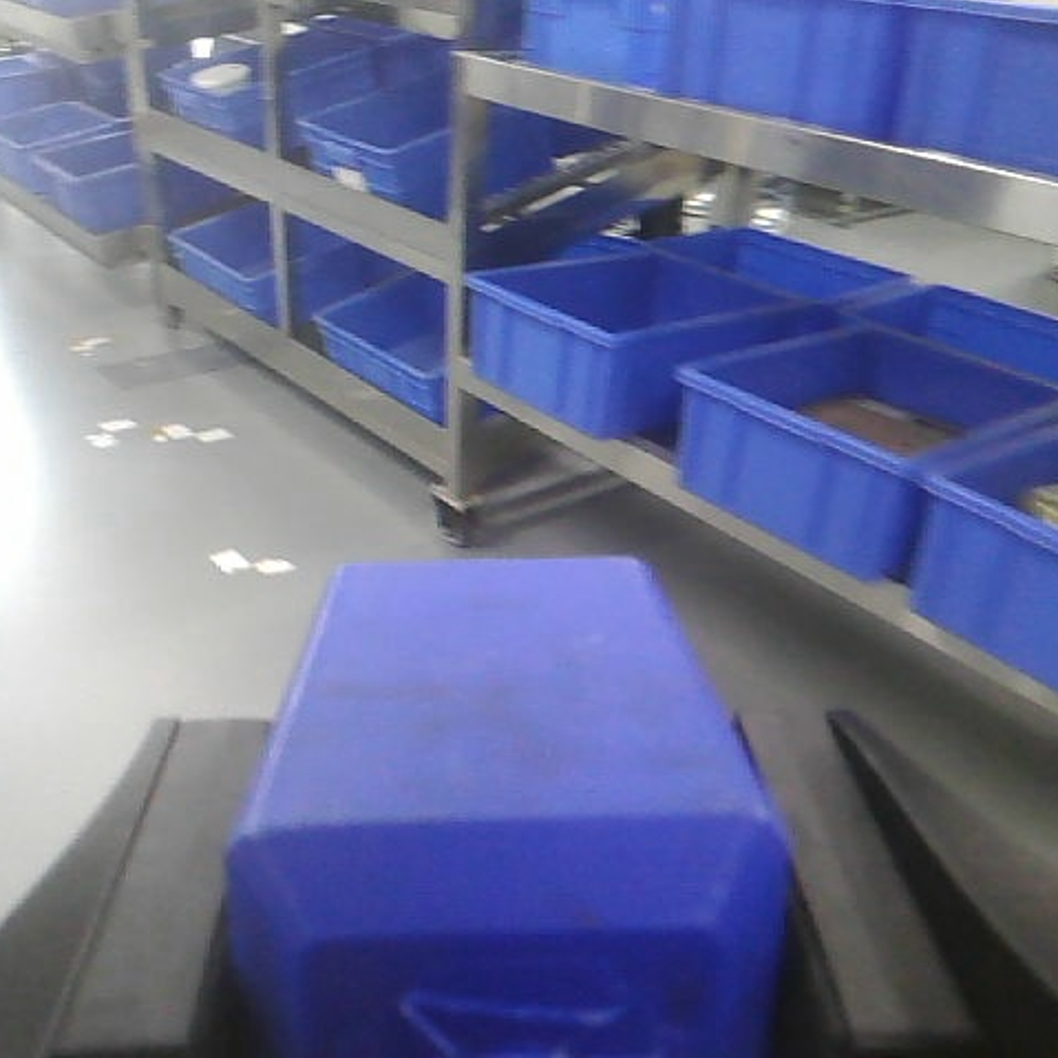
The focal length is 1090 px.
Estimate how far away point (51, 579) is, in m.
1.996
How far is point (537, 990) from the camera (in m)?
0.079
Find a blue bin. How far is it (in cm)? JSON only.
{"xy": [511, 847], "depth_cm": 8.1}
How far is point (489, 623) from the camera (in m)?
0.111
